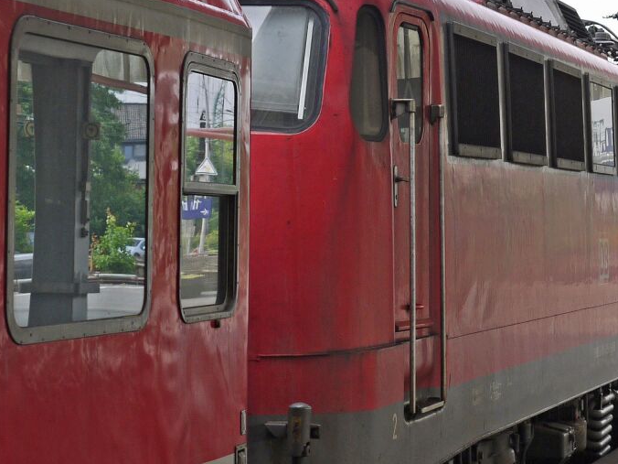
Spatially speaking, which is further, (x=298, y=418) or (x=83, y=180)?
(x=298, y=418)

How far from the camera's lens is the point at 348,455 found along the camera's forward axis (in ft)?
26.3

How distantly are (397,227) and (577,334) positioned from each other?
4.11 metres

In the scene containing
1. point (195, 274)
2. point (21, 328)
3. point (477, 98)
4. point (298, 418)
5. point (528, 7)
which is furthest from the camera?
point (528, 7)

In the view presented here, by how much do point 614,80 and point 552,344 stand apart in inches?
106

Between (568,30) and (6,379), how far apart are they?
8.35 meters

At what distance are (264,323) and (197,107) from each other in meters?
1.61

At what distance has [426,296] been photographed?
8.93 m

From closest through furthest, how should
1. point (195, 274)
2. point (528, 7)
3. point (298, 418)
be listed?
point (195, 274)
point (298, 418)
point (528, 7)

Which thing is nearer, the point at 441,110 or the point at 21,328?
the point at 21,328

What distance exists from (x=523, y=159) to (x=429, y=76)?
1.75m

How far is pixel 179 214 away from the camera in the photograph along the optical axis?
251 inches

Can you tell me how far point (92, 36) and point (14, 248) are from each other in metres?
0.83

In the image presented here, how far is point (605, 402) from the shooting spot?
13724 mm

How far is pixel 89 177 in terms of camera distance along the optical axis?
571cm

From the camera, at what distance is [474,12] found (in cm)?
978

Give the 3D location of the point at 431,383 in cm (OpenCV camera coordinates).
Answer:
(61, 75, 900)

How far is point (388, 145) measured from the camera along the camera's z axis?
27.7 feet

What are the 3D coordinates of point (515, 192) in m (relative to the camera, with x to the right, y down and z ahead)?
(1.19, -0.23, 10.37)

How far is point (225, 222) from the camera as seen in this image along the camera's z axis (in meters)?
6.85

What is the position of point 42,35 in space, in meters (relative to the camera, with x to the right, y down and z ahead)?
(-0.79, -0.59, 5.40)

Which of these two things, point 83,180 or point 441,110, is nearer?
point 83,180

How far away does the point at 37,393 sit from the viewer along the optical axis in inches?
211
